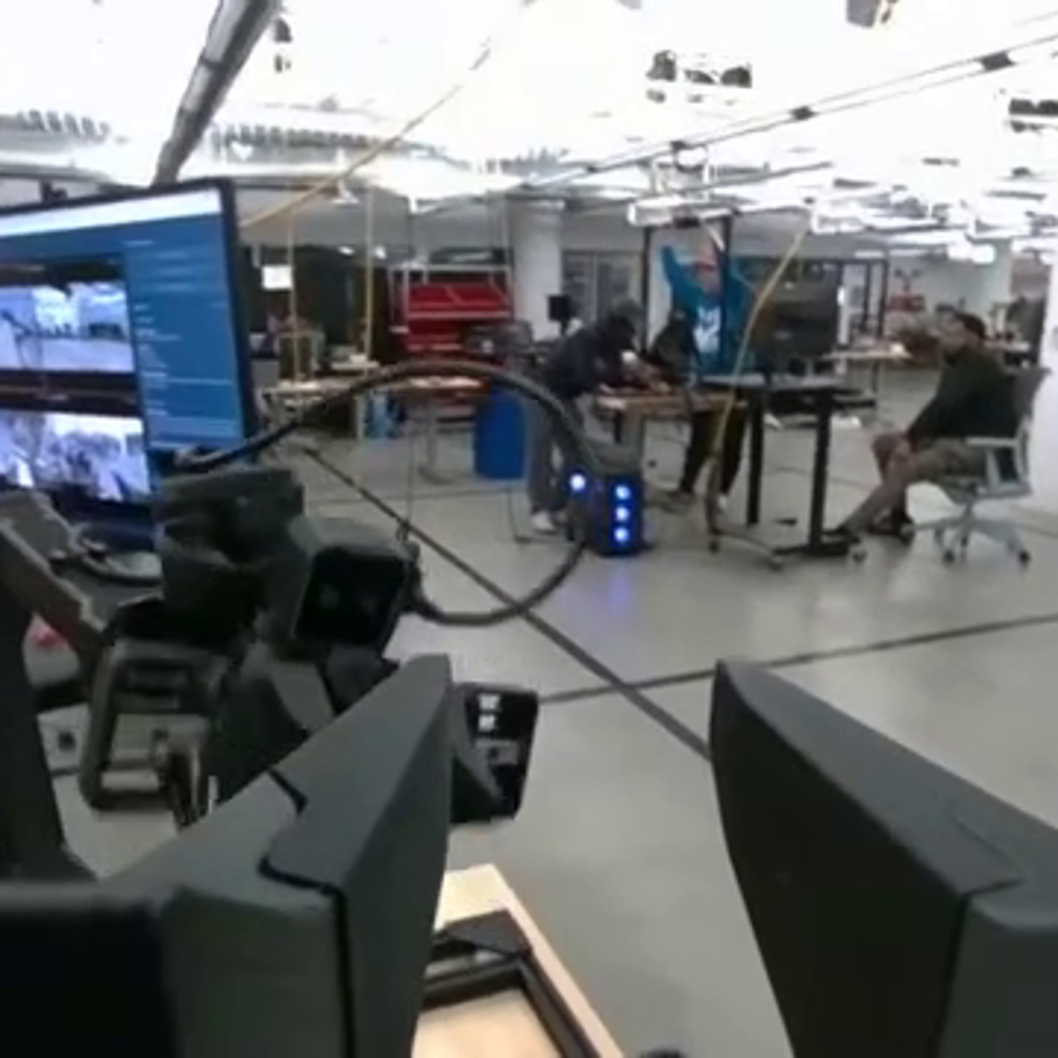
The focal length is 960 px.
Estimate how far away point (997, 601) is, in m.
4.49
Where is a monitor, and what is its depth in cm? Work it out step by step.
Location: (69, 295)
Edge pixels: (57, 204), (101, 512)
Size in pixels = √((101 − 57)² + (512 − 204)²) = 311 px
Physical size ≈ 36.9 cm
Depth = focal length × physical size / size in pixels = 960 × 36.9 / 311 = 113.9 cm
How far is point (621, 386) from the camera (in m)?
5.58
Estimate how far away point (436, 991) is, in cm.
77.7
